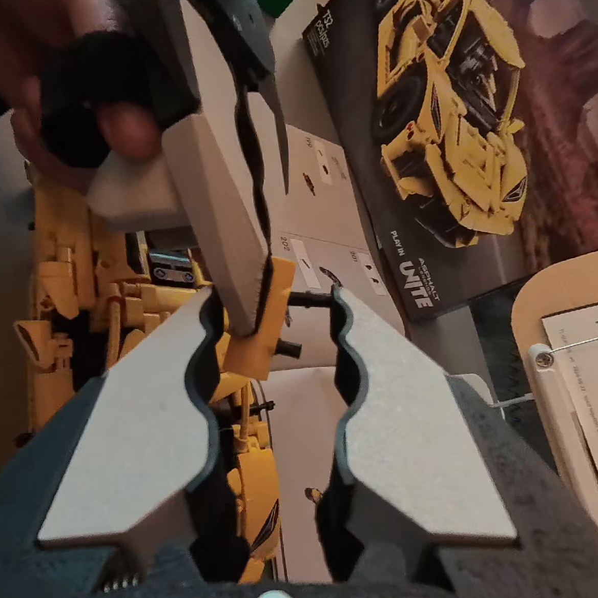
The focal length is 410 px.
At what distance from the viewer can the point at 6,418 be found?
198mm

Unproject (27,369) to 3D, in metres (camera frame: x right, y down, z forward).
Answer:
(-0.147, 0.039, 0.213)

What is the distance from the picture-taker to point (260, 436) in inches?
9.43

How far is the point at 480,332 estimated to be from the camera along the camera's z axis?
2130 mm

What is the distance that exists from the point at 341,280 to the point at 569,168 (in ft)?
0.678

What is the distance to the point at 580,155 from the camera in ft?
1.172

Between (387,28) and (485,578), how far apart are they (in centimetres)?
52.4

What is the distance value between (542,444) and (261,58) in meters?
2.330

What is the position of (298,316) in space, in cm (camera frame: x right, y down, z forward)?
(-0.1, 1.7, 33.1)

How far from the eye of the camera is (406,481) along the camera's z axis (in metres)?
0.068

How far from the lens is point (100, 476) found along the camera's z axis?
0.067 m

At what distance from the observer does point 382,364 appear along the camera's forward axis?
97mm

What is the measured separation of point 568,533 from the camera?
2.41 inches

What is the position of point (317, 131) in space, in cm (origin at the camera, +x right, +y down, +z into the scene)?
(2.0, -18.6, 49.2)

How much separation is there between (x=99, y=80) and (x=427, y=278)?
1.239 ft

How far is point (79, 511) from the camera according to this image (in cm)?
6.1
